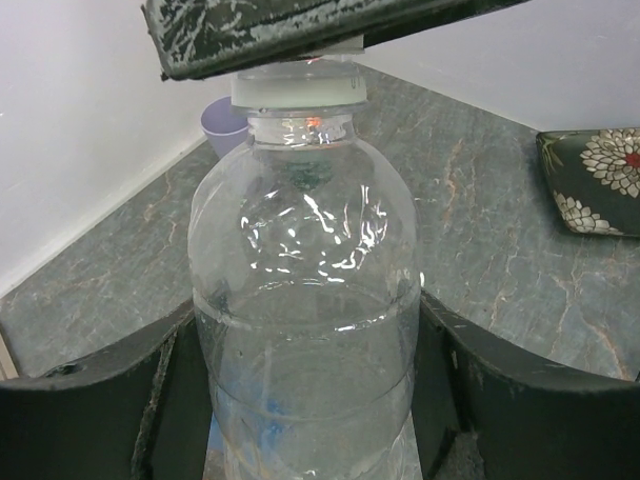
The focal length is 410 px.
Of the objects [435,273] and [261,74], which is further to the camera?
[435,273]

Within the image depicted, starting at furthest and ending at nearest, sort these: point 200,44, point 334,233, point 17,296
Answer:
point 17,296, point 334,233, point 200,44

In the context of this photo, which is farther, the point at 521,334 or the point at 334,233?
the point at 521,334

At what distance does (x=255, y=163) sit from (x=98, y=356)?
2.03 inches

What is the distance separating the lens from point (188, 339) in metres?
0.100

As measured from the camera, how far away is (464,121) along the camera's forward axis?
68.8 cm

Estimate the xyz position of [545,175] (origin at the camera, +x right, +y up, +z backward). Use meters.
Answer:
(0.320, 0.092, -0.580)

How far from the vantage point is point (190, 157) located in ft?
2.352

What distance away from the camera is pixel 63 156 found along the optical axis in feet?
1.952

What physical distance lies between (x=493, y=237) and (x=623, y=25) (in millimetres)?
323

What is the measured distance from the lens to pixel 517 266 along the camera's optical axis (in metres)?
0.523

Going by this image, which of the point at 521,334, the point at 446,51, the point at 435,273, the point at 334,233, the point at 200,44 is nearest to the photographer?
the point at 200,44

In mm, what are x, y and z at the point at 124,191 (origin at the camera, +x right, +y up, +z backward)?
(-326, 82, -685)

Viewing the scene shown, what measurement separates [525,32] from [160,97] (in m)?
0.580

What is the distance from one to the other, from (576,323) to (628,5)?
16.05 inches

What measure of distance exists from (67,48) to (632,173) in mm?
785

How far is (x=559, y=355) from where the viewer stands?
45.5cm

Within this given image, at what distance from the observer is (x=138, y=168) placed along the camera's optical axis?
700mm

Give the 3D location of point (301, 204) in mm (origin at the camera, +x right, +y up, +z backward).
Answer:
(-4, 7, -85)

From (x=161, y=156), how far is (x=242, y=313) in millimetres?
706

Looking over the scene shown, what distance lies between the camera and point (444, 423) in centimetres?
9.9

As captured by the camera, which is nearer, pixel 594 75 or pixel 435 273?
pixel 435 273

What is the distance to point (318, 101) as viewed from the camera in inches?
3.31
